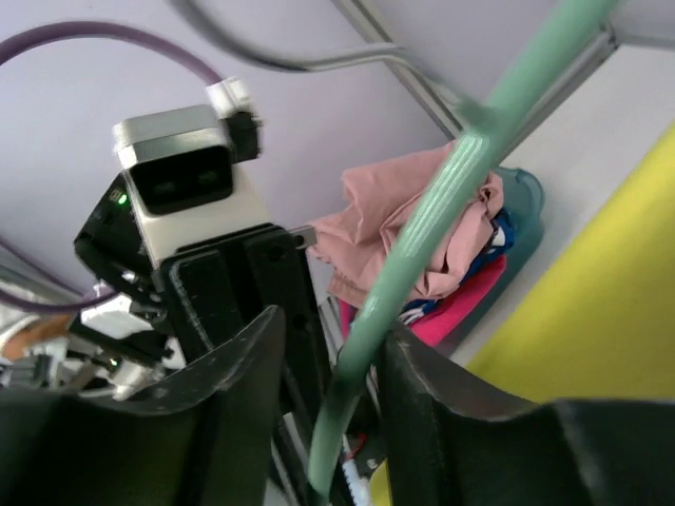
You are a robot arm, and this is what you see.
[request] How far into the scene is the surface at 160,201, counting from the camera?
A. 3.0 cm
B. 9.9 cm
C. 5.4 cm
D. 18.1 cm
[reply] D
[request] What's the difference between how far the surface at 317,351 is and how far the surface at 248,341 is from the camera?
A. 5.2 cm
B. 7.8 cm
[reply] B
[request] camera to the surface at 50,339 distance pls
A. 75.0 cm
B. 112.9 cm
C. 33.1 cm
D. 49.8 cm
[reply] A
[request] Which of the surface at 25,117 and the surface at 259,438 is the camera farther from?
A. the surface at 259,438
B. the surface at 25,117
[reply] B
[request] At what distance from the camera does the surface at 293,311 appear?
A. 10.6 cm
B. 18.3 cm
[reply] B
